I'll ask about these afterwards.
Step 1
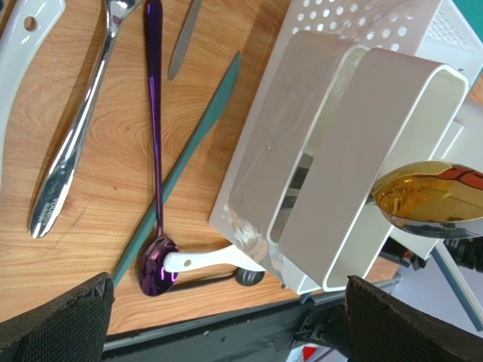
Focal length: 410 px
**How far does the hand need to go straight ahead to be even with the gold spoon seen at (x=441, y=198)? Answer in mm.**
about 45 mm

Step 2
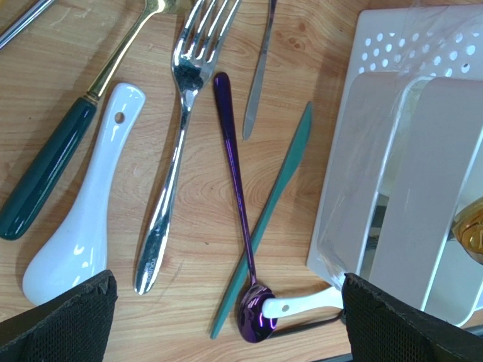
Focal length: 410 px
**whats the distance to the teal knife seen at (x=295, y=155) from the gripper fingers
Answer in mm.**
about 172 mm

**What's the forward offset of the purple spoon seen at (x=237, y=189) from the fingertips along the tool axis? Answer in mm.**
about 121 mm

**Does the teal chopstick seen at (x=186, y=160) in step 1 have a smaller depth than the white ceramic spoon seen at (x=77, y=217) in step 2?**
no

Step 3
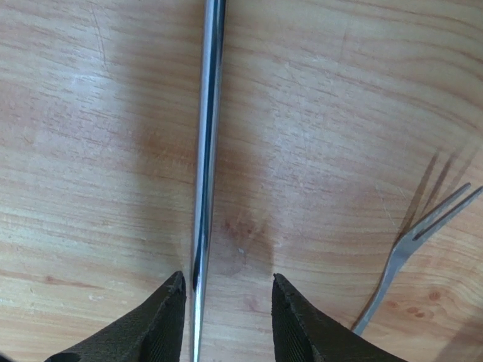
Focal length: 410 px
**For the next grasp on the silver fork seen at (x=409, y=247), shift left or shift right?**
right

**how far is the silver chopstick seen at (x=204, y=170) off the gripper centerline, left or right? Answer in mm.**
left by 7 mm

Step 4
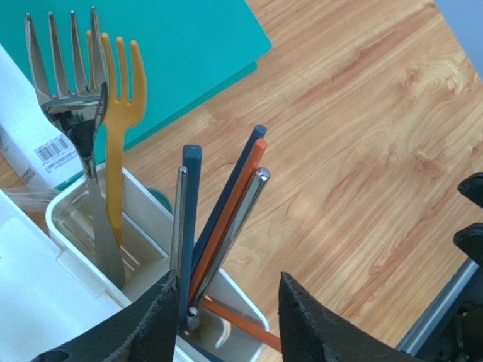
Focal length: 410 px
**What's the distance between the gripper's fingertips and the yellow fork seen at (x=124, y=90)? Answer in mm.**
about 90 mm

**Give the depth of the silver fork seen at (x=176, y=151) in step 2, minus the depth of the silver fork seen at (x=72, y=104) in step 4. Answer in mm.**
88 mm

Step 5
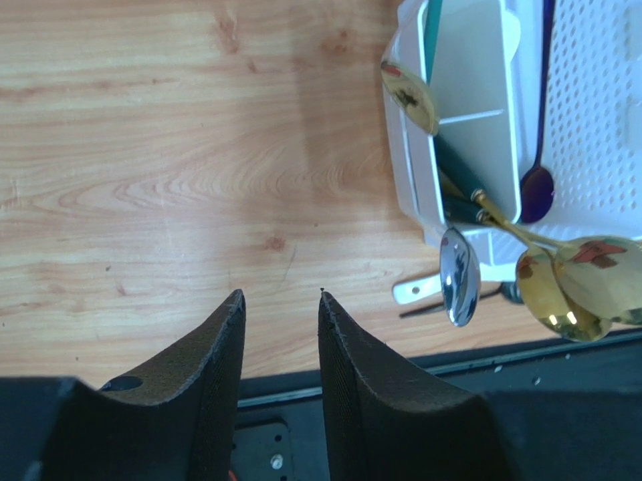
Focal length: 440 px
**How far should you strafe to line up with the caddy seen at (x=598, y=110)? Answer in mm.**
right by 230 mm

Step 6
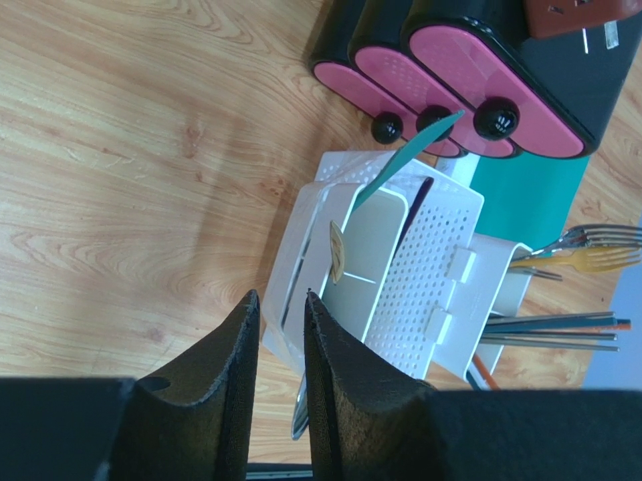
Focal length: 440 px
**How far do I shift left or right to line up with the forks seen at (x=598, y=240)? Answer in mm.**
right by 264 mm

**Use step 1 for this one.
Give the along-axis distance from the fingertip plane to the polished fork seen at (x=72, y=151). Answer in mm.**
about 96 mm

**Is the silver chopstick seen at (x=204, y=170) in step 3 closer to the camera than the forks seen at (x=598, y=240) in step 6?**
yes

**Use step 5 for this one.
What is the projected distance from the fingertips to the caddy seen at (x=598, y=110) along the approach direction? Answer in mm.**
about 199 mm

